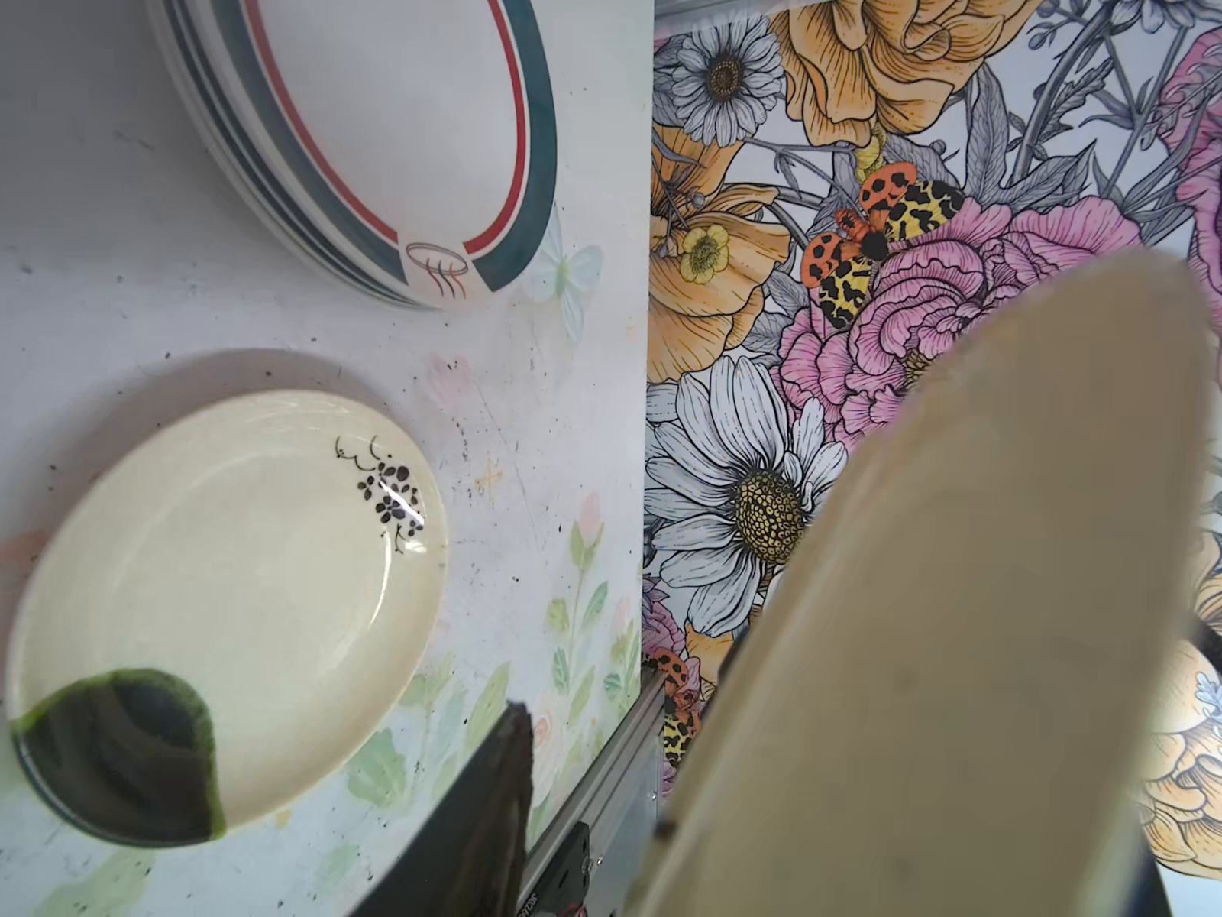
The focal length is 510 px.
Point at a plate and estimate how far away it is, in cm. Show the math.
Position in the image: (228, 606)
Edges: (83, 499), (368, 736)
Size in the image = √((368 - 83)² + (736 - 499)²) = 371 px
Real size ≈ 14.0 cm
Distance = focal length · real size / size in the image = 510 · 14.0 / 371 = 19.2 cm
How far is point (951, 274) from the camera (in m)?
0.496
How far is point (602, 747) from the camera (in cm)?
50.6
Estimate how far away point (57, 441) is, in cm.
14.9
